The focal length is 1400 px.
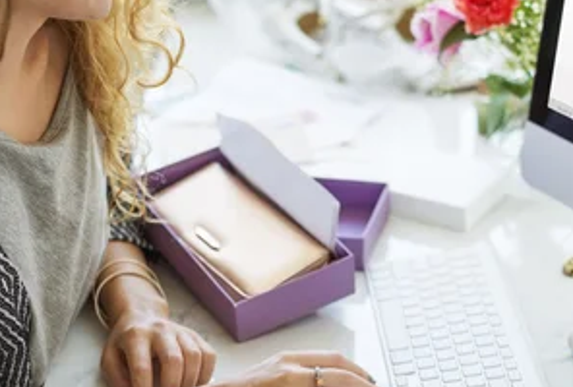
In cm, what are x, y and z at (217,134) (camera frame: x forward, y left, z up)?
(191, 9, 8)

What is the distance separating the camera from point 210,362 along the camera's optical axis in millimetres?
1380

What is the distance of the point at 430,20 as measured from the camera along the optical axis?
1917 mm

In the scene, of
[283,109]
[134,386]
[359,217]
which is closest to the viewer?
[134,386]

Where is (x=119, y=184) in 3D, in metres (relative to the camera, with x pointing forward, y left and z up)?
(1.63, 0.19, 0.01)

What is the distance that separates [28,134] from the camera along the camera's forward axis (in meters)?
1.51

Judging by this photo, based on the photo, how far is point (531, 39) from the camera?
6.05 feet

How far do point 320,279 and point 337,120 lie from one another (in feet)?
1.75

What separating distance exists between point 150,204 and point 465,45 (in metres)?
0.66

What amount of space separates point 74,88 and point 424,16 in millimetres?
566

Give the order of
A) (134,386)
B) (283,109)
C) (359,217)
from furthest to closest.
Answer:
(283,109), (359,217), (134,386)

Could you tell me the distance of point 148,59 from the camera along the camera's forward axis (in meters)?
1.77

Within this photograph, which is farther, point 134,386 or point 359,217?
point 359,217

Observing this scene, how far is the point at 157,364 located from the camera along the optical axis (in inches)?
54.7

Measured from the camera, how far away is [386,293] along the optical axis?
1.51 m

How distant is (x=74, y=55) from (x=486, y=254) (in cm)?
51

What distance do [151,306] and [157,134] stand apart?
1.54 ft

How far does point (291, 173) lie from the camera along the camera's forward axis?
1533 mm

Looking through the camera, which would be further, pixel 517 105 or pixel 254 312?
pixel 517 105

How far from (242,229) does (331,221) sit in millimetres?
126

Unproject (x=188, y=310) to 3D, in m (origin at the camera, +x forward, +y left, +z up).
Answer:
(1.54, 0.11, -0.13)

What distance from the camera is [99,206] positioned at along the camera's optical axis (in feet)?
5.18

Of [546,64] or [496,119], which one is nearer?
[546,64]
